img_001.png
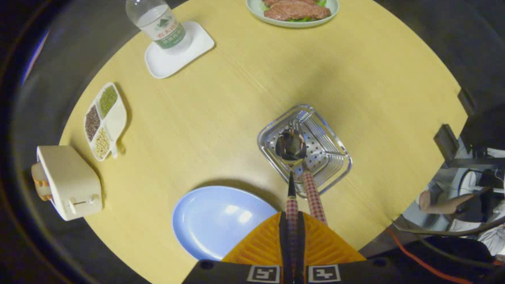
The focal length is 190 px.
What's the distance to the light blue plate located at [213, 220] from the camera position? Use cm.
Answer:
The image puts the light blue plate located at [213, 220] at a depth of 29.0 centimeters.
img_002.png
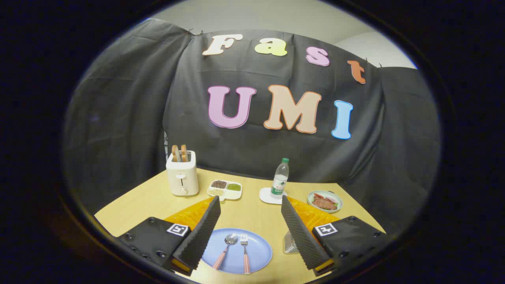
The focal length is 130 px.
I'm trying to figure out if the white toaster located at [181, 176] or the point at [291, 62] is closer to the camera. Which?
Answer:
Of the white toaster located at [181, 176] and the point at [291, 62], the shallower in depth is the white toaster located at [181, 176].
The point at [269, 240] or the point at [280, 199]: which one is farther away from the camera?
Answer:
Of the point at [269, 240] and the point at [280, 199], the one with the larger depth is the point at [280, 199].
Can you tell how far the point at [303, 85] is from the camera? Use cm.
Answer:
In this image, the depth of the point at [303, 85] is roughly 71.9 centimeters.
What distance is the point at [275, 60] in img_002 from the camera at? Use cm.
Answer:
The depth of the point at [275, 60] in img_002 is 68.8 centimeters.
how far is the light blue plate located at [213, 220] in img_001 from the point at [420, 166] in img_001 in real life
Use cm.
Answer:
In the real scene, the point at [420, 166] in img_001 and the light blue plate located at [213, 220] in img_001 are separated by 40.3 centimeters, point to point.
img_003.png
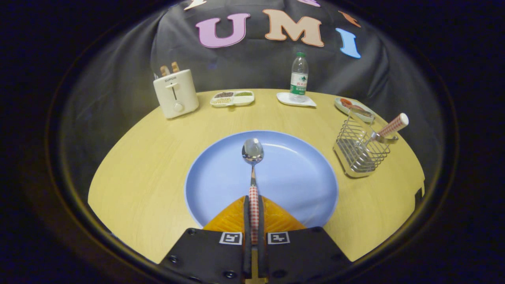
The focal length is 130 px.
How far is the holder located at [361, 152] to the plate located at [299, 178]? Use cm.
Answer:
The holder located at [361, 152] and the plate located at [299, 178] are 10.3 centimeters apart.
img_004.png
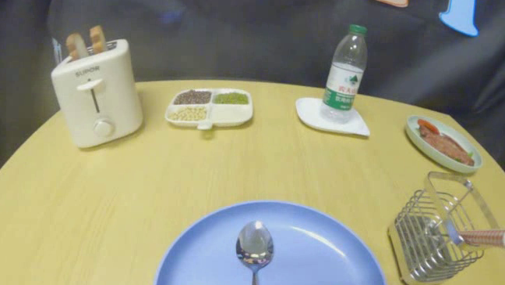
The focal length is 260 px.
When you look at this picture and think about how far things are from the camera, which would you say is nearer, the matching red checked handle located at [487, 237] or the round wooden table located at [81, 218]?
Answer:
Measured from the camera, the closer of the matching red checked handle located at [487, 237] and the round wooden table located at [81, 218] is the matching red checked handle.
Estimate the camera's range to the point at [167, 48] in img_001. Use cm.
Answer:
The scene depth at the point at [167, 48] in img_001 is 28.6 centimeters.
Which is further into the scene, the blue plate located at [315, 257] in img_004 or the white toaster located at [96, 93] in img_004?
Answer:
Between the white toaster located at [96, 93] in img_004 and the blue plate located at [315, 257] in img_004, the one that lies farther from the camera is the white toaster.
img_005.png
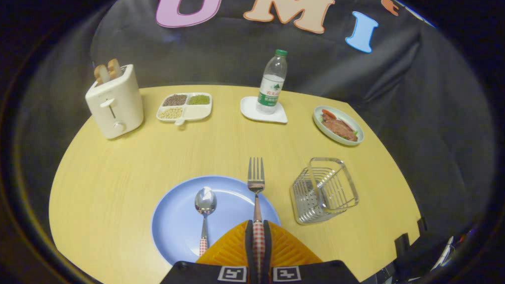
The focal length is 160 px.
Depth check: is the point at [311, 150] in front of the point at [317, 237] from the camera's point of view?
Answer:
no
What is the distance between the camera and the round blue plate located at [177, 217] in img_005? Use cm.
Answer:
Seen from the camera, the round blue plate located at [177, 217] in img_005 lies at a depth of 21.8 centimeters.
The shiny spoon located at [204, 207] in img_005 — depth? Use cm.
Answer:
The scene depth at the shiny spoon located at [204, 207] in img_005 is 23.5 centimeters.
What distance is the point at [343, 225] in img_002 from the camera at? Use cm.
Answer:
The scene depth at the point at [343, 225] in img_002 is 6.1 centimeters.
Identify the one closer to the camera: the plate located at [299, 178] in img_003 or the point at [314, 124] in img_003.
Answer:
Comparing how far the plate located at [299, 178] in img_003 and the point at [314, 124] in img_003 are from the camera, the nearer is the plate located at [299, 178] in img_003.
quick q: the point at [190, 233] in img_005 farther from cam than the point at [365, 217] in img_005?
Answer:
no
